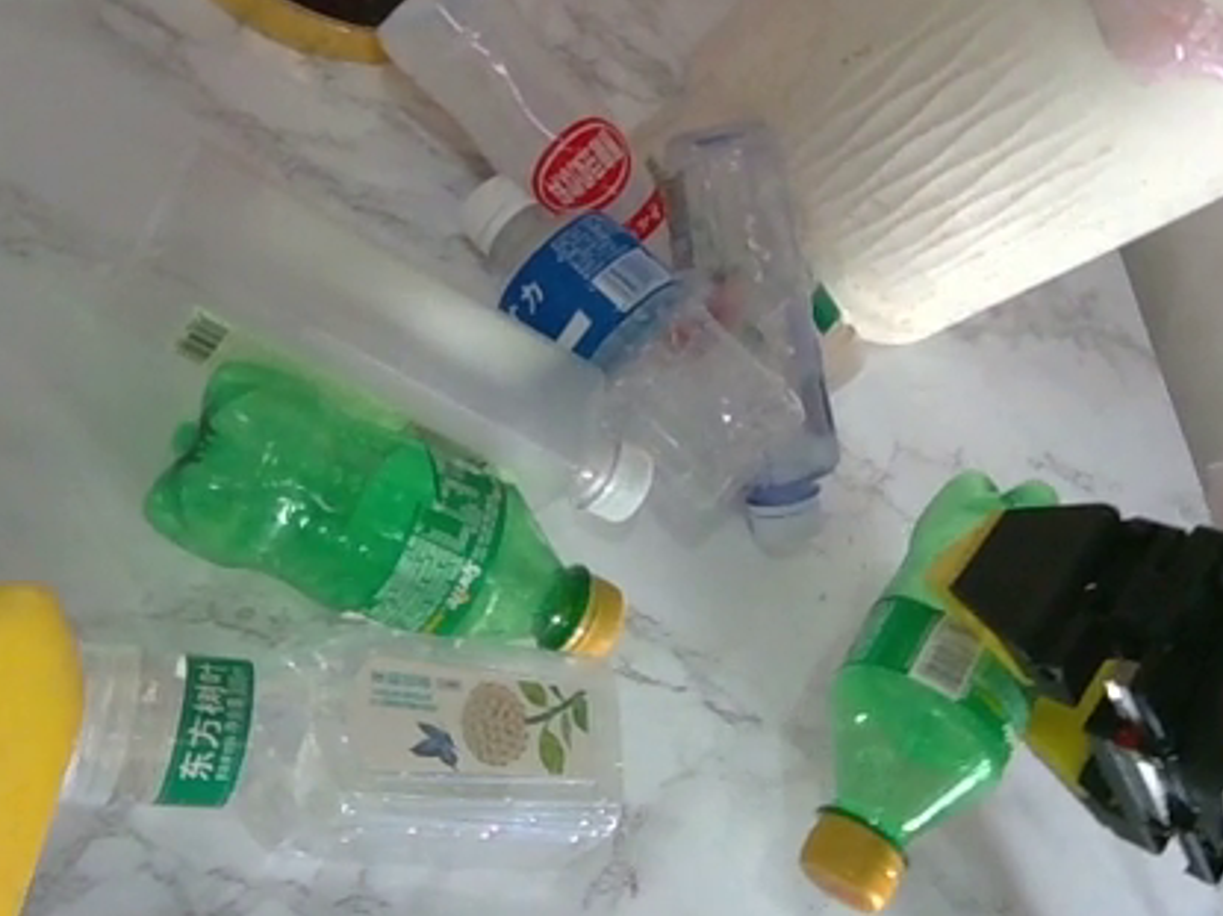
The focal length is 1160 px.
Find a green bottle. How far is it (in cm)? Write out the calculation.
Position in the image: (299, 481)
Endpoints: (363, 615), (434, 437)
Span in the image = √((434 − 363)² + (615 − 437)²) = 192 px
Actual span ≈ 6.0 cm
Depth = focal length × actual span ÷ span in the image = 1160 × 6.0 ÷ 192 = 36.2 cm
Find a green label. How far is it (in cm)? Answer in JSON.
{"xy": [219, 687], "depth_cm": 31.5}
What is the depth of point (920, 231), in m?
0.557
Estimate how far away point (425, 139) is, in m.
0.513
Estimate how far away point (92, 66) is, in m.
0.428
